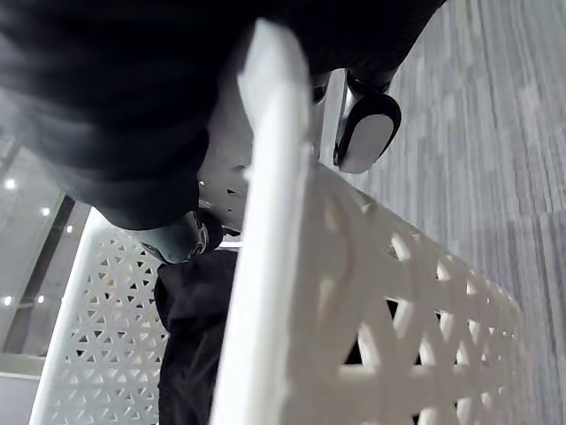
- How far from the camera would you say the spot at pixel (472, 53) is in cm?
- Around 75.1 centimeters.
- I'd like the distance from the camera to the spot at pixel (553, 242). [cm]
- Around 48.9 centimeters.
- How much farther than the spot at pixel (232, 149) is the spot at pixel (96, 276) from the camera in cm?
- Around 12.9 centimeters.
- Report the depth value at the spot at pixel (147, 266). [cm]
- Around 21.7 centimeters.
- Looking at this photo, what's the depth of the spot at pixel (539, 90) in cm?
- Around 56.8 centimeters.
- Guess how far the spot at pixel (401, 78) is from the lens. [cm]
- Around 101.8 centimeters.
